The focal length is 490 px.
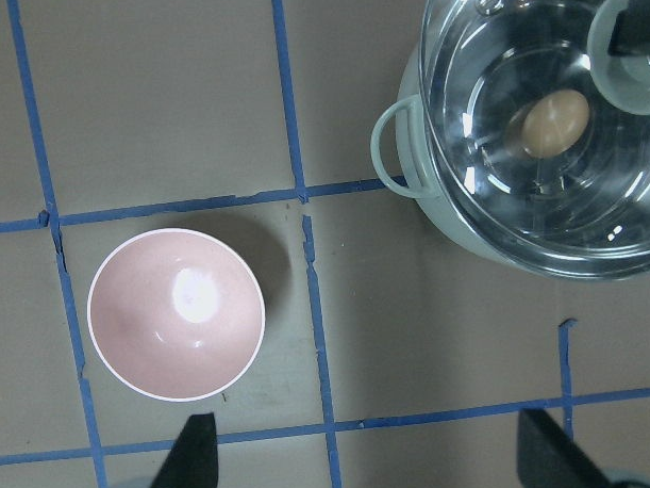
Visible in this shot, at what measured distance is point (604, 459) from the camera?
49.7 centimetres

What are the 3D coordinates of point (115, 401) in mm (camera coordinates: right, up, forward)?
(-209, -157, 492)

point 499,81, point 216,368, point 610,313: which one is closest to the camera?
point 499,81

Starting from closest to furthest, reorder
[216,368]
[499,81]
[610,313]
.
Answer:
[499,81]
[216,368]
[610,313]

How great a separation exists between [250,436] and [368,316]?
17.1cm

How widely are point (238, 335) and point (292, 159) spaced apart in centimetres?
17.1

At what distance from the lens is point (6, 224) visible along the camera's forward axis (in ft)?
1.54

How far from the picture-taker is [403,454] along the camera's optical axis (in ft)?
1.63

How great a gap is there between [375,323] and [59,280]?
0.31 metres

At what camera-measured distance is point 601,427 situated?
19.39 inches

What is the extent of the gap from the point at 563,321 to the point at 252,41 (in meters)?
0.40

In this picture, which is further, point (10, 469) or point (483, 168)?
point (10, 469)

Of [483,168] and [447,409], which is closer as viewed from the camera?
[483,168]

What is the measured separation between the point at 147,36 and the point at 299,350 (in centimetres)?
32.4

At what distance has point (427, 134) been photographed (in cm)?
33.1

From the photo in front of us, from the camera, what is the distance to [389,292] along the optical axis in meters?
0.48

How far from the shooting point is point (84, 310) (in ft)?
1.57

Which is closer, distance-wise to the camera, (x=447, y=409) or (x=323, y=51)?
(x=323, y=51)

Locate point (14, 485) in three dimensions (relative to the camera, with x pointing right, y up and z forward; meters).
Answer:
(-0.320, -0.248, 0.503)

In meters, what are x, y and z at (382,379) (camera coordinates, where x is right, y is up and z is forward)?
(0.057, -0.134, 0.488)

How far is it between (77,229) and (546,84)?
43.8 cm

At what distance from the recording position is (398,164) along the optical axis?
18.07 inches

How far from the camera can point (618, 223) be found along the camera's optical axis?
0.39m
